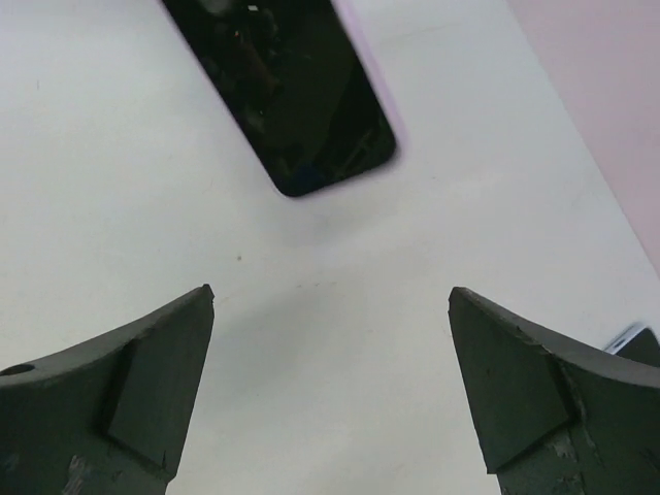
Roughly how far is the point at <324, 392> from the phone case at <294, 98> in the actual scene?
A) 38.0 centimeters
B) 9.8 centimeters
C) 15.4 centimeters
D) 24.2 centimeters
D) 24.2 centimeters
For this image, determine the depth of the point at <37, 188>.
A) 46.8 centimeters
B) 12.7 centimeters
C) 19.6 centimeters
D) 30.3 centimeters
D) 30.3 centimeters
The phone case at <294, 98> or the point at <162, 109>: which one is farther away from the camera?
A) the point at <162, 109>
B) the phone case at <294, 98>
A) the point at <162, 109>
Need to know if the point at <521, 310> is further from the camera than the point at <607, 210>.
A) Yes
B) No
B) No
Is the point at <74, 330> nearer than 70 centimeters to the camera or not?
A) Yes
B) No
A) Yes
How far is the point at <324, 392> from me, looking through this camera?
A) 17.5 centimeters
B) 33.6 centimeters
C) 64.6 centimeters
B) 33.6 centimeters
